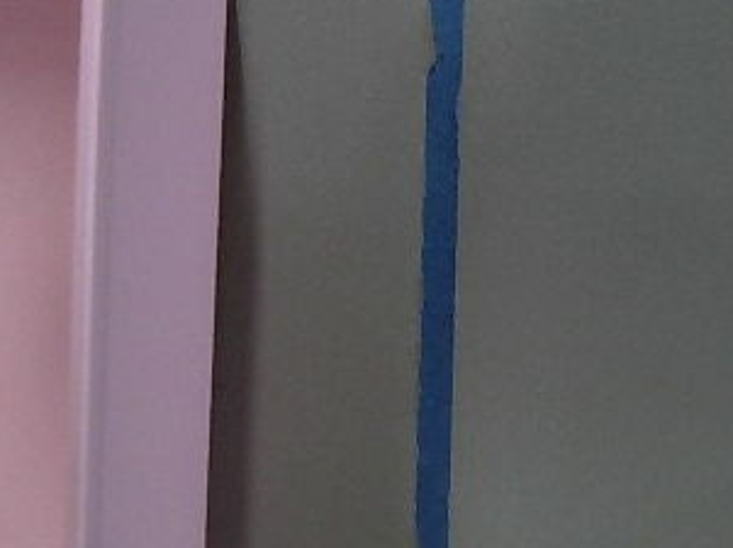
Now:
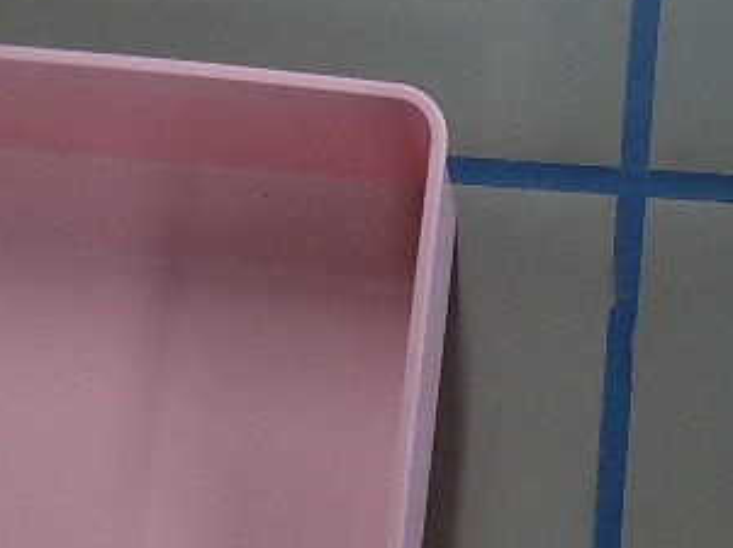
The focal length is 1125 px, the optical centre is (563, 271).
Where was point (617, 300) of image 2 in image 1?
[435, 57]
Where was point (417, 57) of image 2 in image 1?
out of view
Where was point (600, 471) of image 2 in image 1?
[424, 266]
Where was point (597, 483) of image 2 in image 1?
[421, 281]
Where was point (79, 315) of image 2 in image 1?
out of view
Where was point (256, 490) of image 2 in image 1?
[8, 309]
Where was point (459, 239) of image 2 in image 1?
out of view
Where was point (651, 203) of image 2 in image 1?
out of view
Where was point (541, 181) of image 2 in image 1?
out of view
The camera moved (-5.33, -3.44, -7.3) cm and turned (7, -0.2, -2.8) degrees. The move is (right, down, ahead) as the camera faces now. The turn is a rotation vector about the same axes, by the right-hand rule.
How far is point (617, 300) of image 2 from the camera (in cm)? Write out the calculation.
Same point in image 1: (435, 57)
Lens distortion: small
Without the rotation = (435, 57) rotated by (-7, 0.2, 2.8) degrees = (448, 191)
Disparity in x = 448 - 617 = -169 px
Pixels from centre = 448 - 563 = -115 px
Depth = (focal length * move right - pixels from centre * move ahead) / disparity = (1125 * (-5.33) - (-115) * (-7.3)) / (-169) = (-5996.25 - 839.5) / (-169) = -6835.75 / (-169) = 40.4 cm
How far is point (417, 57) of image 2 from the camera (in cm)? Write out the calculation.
Same point in image 1: out of view, so can't triangulate
Depth: about 41.7 cm
